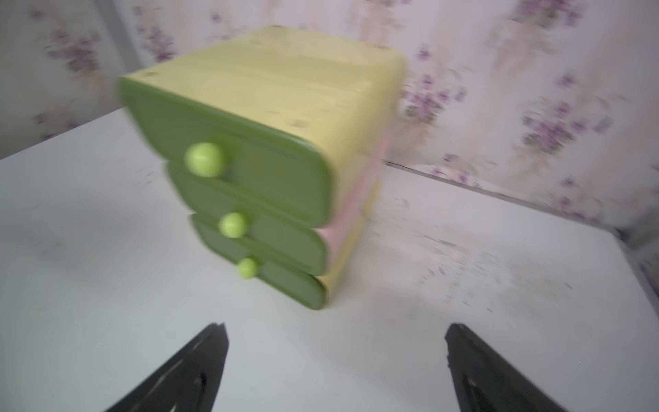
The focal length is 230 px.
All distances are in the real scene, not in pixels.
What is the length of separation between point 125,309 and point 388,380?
317 mm

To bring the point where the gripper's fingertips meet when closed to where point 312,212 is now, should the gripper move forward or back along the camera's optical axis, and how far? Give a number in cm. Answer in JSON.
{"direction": "forward", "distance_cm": 7.7}

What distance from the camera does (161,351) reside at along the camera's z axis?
254 mm

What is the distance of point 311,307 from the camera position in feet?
0.94

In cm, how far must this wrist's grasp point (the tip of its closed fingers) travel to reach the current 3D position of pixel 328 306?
21.3

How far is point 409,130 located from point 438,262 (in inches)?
10.43

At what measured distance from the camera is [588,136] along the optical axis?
394 mm

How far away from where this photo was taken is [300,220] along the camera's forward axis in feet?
0.61

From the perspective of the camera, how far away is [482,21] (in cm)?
35.2

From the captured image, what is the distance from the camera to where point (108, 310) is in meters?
0.28

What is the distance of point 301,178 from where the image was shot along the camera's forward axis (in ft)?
0.51

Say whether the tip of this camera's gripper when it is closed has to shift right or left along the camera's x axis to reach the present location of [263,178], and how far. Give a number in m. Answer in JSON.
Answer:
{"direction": "left", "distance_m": 0.051}

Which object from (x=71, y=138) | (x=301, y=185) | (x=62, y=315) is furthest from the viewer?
(x=71, y=138)

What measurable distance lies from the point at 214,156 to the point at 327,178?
8.9 centimetres

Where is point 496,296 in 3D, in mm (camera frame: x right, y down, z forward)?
(229, 118, 319)

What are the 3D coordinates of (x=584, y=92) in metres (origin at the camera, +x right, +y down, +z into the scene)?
(0.400, -0.166, 0.364)

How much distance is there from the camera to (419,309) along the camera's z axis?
0.30 meters

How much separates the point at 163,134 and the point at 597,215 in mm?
722

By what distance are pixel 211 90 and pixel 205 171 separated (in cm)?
5.8

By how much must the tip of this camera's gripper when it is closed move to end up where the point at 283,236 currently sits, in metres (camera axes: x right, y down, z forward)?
(-0.044, -0.024, 0.118)

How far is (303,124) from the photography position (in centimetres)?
15.1

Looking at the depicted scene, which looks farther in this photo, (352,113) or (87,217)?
(87,217)

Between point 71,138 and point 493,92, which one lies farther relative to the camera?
point 71,138

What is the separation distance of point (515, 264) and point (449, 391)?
21.7 cm

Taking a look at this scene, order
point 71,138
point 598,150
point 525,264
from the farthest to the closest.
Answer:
point 71,138, point 598,150, point 525,264

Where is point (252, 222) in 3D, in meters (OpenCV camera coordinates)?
(-0.076, 0.016, 0.224)

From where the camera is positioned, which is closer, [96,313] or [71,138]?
[96,313]
